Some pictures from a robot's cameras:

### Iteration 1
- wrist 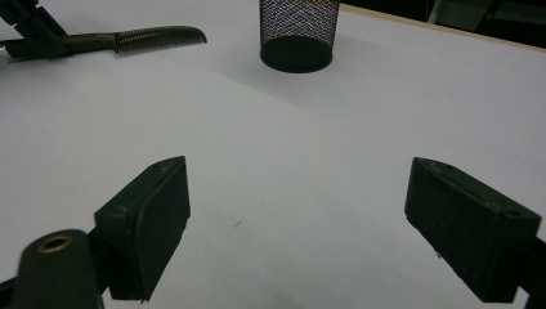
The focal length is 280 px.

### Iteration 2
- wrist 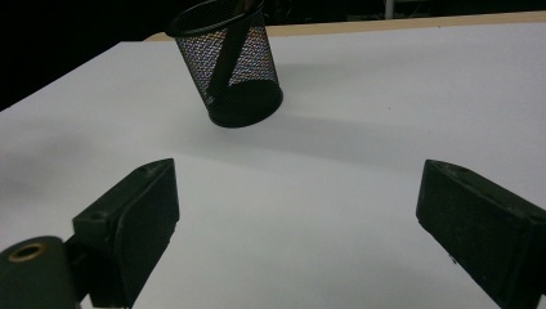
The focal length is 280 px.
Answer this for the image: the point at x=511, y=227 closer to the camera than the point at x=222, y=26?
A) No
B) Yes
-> B
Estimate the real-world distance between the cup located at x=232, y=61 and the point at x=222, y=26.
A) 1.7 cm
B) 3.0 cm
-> B
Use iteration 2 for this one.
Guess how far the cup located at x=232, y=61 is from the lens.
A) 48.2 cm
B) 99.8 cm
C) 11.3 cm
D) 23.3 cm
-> D
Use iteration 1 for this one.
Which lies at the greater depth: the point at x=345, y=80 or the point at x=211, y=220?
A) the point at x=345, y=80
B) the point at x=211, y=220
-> A
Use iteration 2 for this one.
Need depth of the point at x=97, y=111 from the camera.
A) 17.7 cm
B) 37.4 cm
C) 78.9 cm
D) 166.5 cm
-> B
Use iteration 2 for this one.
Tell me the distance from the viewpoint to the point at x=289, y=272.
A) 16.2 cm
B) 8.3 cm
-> A
